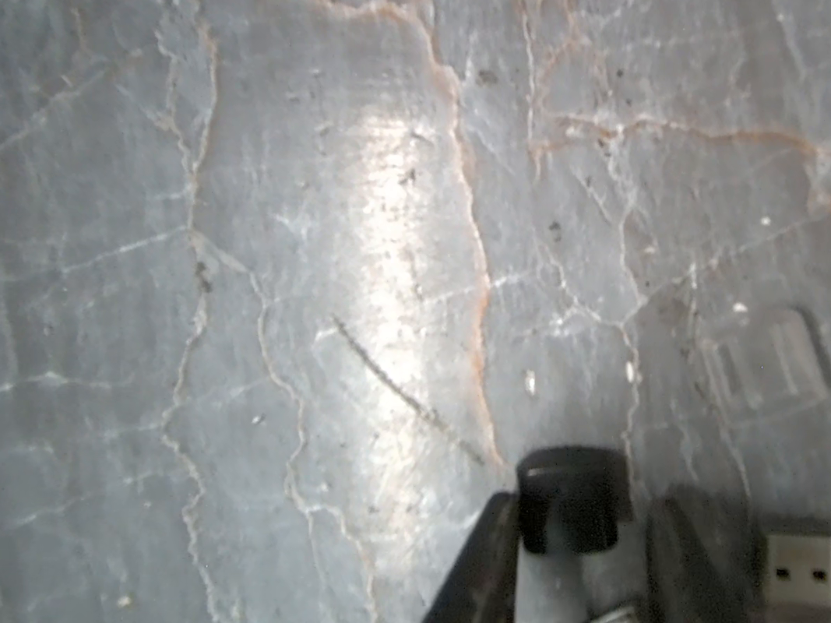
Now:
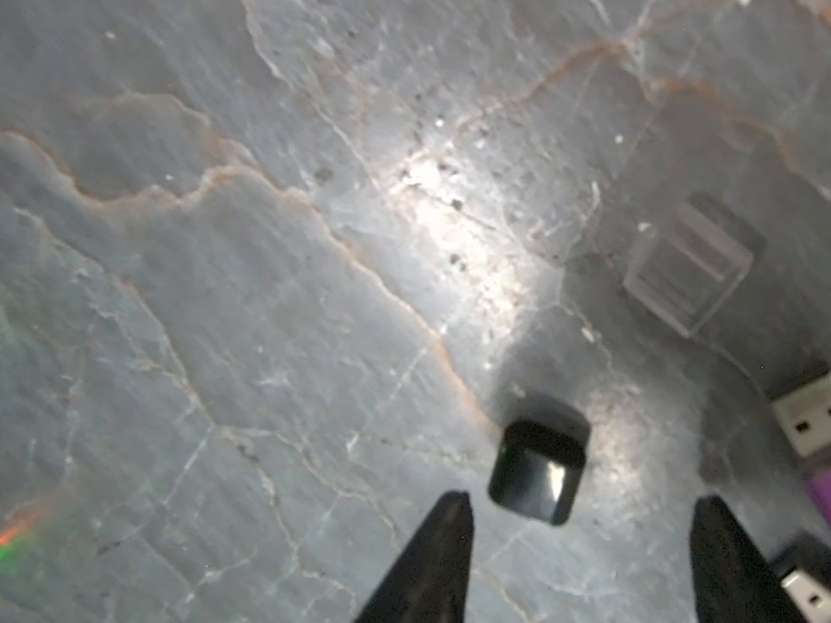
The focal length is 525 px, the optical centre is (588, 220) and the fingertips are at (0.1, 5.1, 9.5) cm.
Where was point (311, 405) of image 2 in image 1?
[312, 270]
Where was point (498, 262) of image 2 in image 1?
[592, 255]
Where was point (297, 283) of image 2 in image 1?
[388, 150]
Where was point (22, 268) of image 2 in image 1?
out of view
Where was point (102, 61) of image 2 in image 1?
out of view
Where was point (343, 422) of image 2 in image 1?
[331, 306]
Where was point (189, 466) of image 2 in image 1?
[126, 250]
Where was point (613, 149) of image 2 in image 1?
[755, 227]
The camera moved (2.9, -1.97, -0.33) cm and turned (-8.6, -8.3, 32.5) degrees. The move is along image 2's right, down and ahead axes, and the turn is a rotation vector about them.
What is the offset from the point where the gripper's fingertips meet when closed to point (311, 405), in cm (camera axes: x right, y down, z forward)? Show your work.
Same point in image 1: (312, 270)
Lens distortion: small
Without the rotation = (312, 270) rotated by (8.6, 8.3, -32.5) degrees = (446, 304)
Shift in x = 446 - 311 = 135 px
Pixels from centre = 446 - 588 = -142 px
Depth = (focal length × move right - pixels from centre × move ahead) / shift = (525 × 2.9 - (-142) × (-0.33)) / 135 = (1522.5 - 46.86) / 135 = 1475.64 / 135 = 10.9 cm
Right of the camera ≈ -5.7 cm
Down from the camera ≈ 3.6 cm
Offset = (right, down, depth) - fingertips = (-5.7, 3.6, 10.9) - (0.1, 5.1, 9.5) = (-5.8, -1.5, 1.4) cm
Would the fingertips close on that exact spot? no
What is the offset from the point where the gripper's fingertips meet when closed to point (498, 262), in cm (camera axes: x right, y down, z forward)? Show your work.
Same point in image 1: (592, 255)
Lens distortion: small
Without the rotation = (592, 255) rotated by (8.6, 8.3, -32.5) degrees = (661, 151)
Shift in x = 661 - 498 = 163 px
Pixels from centre = 661 - 588 = 73 px
Depth = (focal length × move right - pixels from centre × move ahead) / shift = (525 × 2.9 - 73 × (-0.33)) / 163 = (1522.5 - (-24.09)) / 163 = 1546.59 / 163 = 9.5 cm
Right of the camera = (x - centre x) × depth / focal length = (498 - 588) × 9.5 / 525 = -1.6 cm
Down from the camera = (y - centre y) × depth / focal length = (262 - 220) × 9.5 / 525 = 0.8 cm
Offset = (right, down, depth) - fingertips = (-1.6, 0.8, 9.5) - (0.1, 5.1, 9.5) = (-1.7, -4.3, 0.0) cm
Would the fingertips close on that exact spot? no
